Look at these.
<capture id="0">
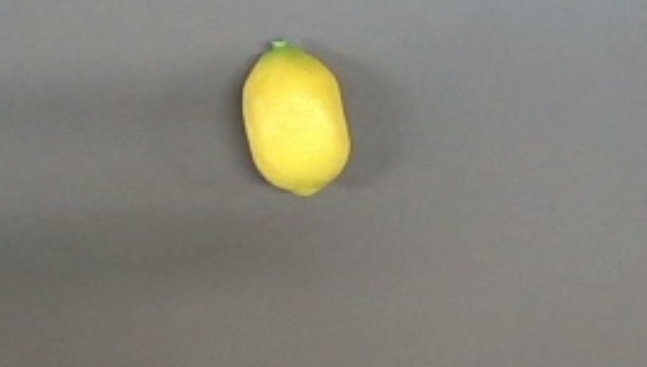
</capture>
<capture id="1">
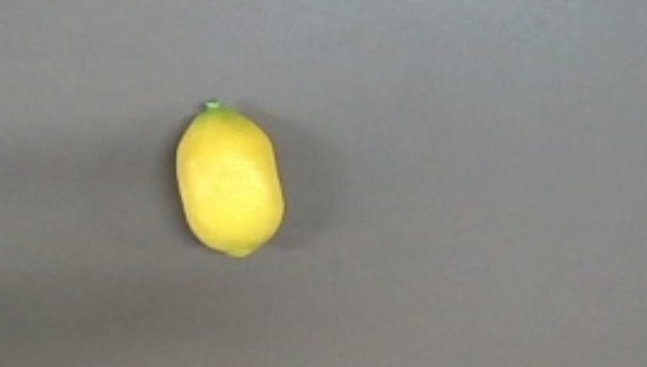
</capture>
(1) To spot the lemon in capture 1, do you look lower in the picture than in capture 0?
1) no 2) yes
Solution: 2)
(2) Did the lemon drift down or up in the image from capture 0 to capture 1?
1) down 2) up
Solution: 1)
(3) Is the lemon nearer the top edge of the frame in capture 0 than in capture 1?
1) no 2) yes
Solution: 2)
